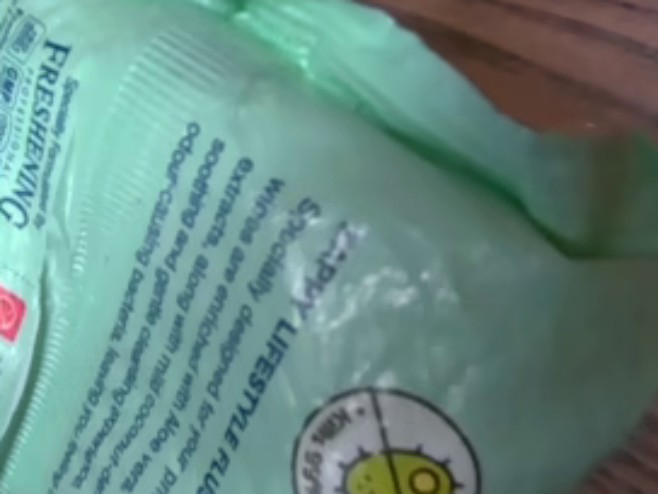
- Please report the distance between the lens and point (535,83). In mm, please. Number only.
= 158
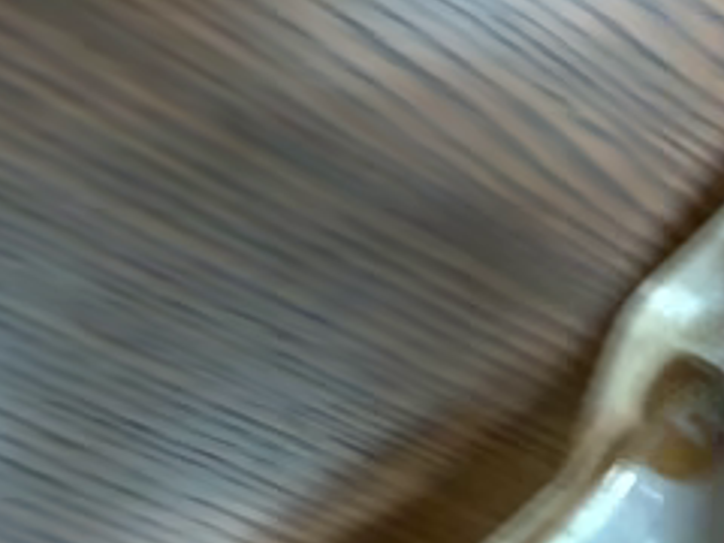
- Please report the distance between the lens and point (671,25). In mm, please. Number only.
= 153
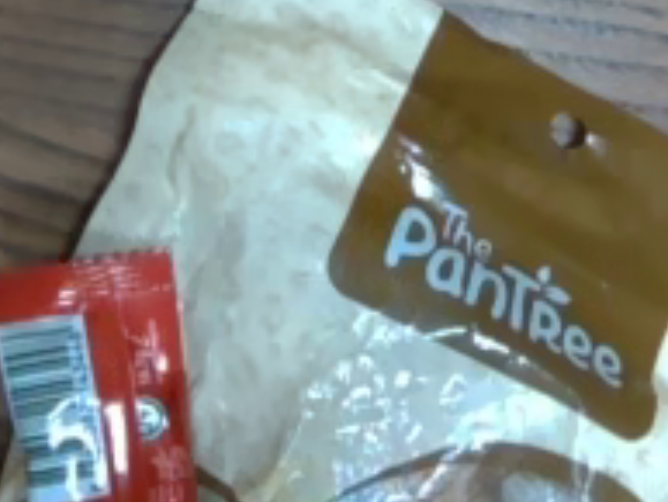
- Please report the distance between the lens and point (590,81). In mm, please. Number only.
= 233
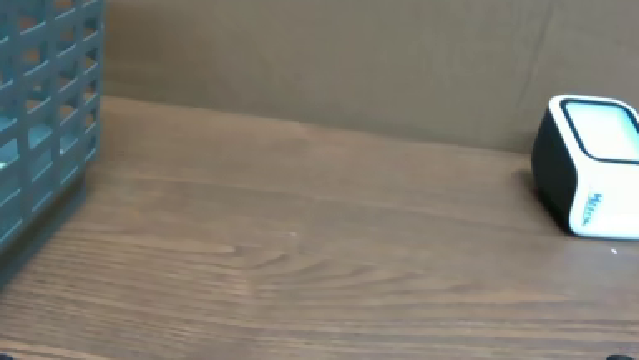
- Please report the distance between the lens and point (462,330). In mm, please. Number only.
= 355
